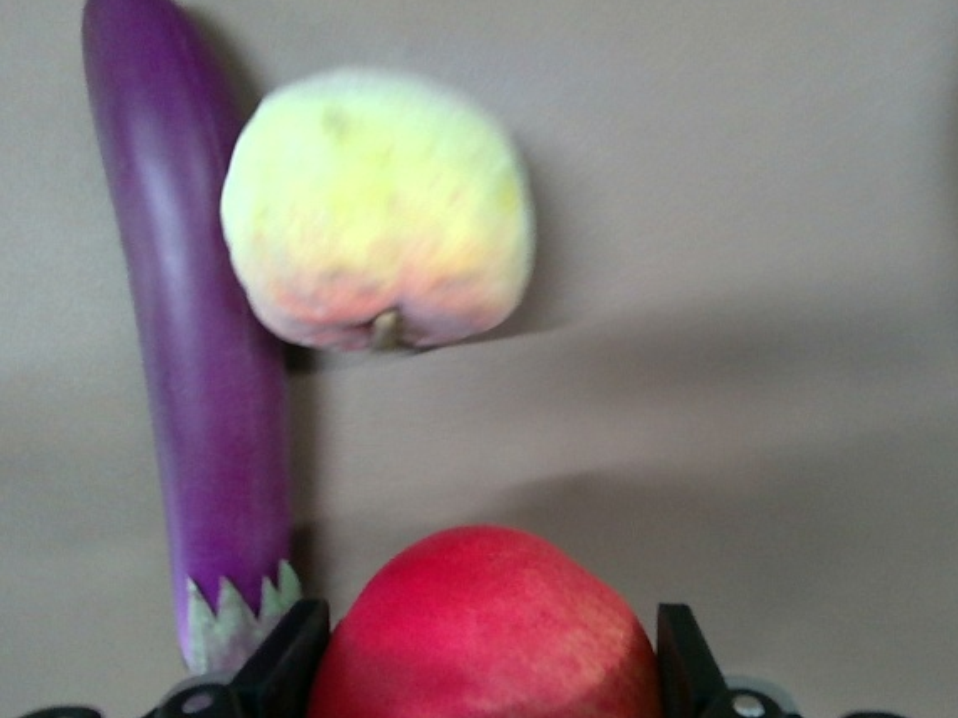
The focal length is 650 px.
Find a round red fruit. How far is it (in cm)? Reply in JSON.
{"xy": [489, 698], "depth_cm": 11.3}
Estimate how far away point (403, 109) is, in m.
0.145
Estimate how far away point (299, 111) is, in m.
0.138
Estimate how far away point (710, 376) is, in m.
0.219
